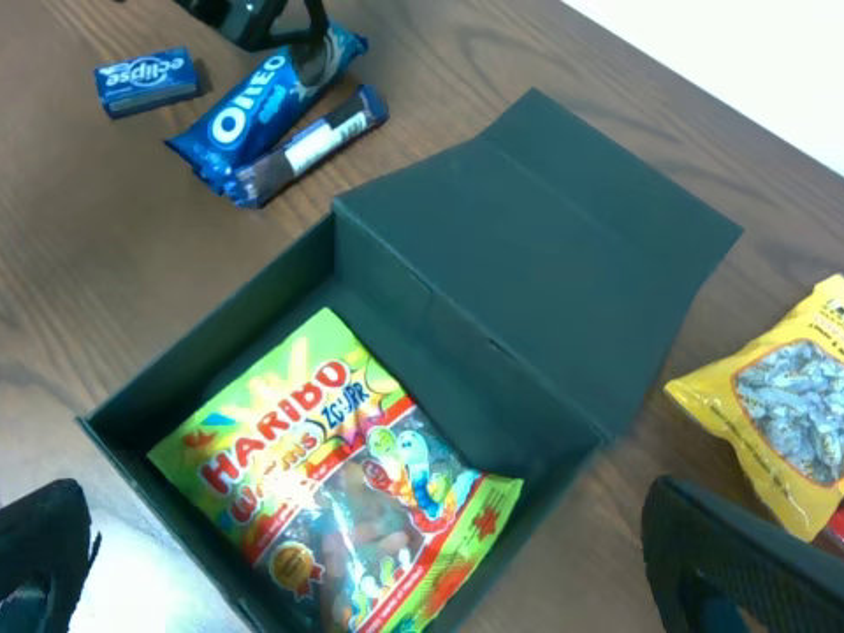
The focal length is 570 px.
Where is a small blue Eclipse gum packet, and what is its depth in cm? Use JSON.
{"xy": [145, 81], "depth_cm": 44.5}
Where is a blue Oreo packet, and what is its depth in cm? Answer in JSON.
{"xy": [254, 115], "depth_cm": 41.6}
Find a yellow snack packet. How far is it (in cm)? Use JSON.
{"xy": [813, 398], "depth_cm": 34.6}
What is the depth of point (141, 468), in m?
0.309
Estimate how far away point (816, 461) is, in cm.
33.3
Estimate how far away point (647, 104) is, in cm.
47.8
